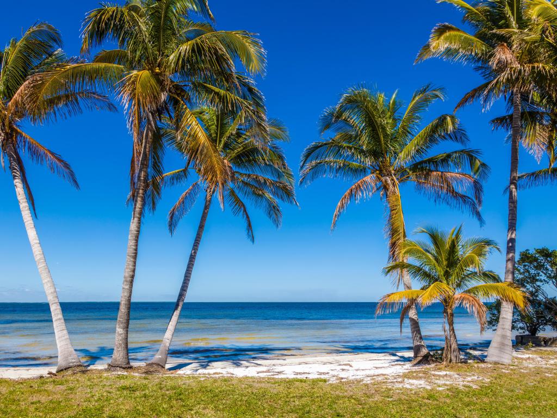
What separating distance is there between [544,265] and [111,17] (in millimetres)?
16991

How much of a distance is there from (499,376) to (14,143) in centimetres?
1304

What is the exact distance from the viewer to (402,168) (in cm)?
1276

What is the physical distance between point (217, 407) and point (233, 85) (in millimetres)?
7611

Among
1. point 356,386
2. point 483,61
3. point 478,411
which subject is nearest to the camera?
point 478,411

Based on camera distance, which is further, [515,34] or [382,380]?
[515,34]

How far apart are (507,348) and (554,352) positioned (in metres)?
3.48

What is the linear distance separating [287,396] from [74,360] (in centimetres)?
528

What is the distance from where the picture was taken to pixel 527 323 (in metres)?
15.4

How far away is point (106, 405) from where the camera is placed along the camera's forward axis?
6133 millimetres

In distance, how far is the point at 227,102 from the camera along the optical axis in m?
10.1

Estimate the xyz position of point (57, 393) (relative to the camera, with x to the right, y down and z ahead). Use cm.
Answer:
(-380, 318, 667)

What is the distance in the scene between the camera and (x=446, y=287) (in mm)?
9578

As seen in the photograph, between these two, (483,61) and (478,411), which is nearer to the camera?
(478,411)

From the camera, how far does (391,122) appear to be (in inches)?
504

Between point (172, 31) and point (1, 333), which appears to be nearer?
point (172, 31)

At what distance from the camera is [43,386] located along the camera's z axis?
7.07 meters

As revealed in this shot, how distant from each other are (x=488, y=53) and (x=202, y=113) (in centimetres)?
869

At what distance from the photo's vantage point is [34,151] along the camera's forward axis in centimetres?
1045

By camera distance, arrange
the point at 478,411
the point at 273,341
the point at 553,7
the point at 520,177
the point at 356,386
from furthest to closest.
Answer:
the point at 273,341
the point at 520,177
the point at 553,7
the point at 356,386
the point at 478,411

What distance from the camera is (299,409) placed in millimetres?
6074

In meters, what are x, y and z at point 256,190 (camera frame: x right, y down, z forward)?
(-0.75, -0.63, 13.08)

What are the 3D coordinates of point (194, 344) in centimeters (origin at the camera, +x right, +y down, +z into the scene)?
(-432, 698, 1989)
